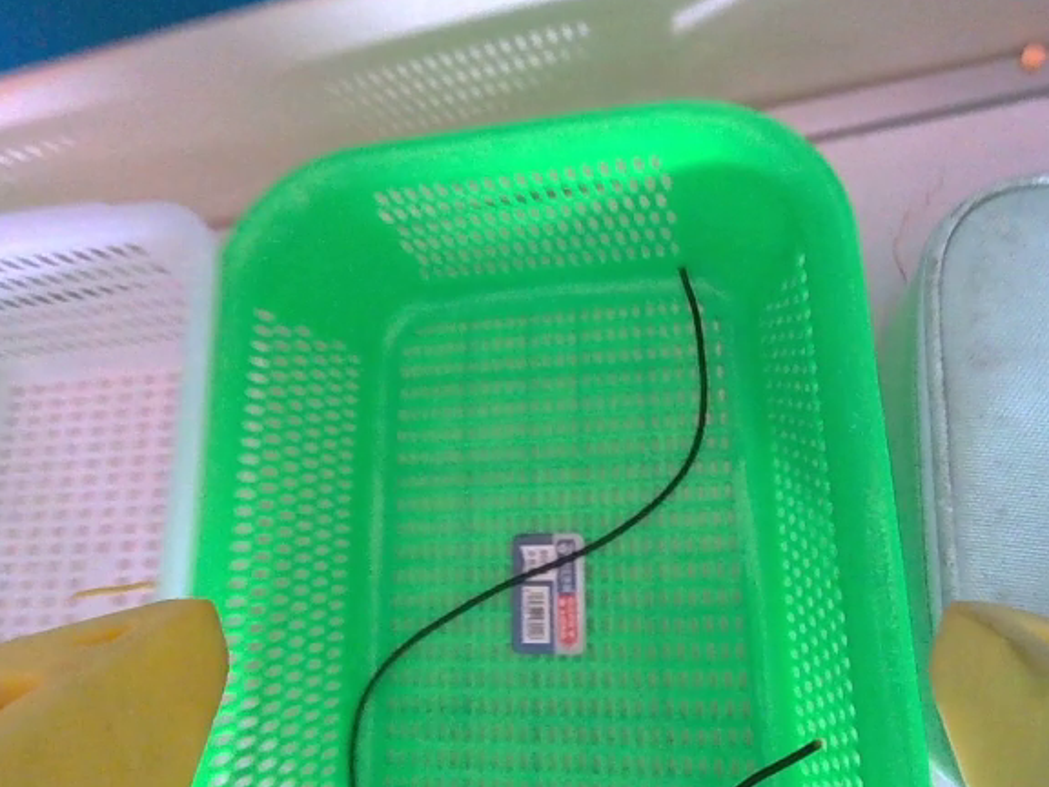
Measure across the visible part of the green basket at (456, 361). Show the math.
Real size ≈ 25.4 cm
Edge pixels: (208, 460), (887, 460)
Apparent size = 887 - 208 = 679 px
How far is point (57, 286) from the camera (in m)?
0.366
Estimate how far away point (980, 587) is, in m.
0.226
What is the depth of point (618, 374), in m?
0.357
